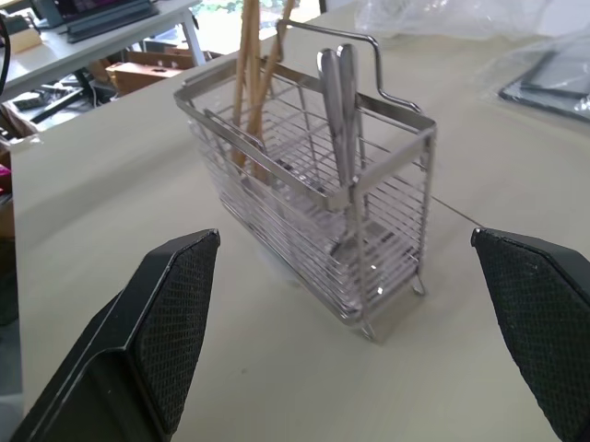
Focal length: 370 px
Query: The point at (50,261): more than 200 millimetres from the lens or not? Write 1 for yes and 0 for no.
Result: 1
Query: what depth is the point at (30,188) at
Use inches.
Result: 20.1 inches
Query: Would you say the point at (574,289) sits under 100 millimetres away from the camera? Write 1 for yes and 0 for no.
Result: 1
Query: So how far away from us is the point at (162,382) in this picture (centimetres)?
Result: 6.5 centimetres
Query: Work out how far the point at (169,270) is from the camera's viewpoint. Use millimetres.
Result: 70 millimetres
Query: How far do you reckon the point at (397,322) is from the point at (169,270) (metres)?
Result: 0.226 metres
